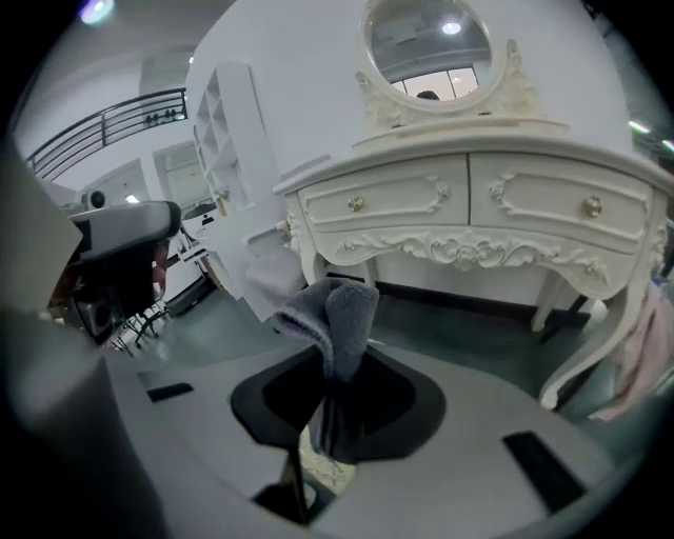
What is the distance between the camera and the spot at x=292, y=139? About 78.6 cm.
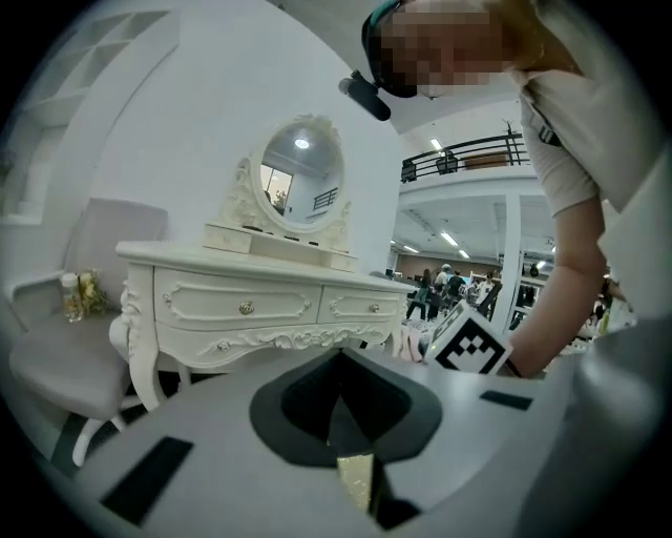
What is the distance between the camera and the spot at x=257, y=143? About 58.2 cm.
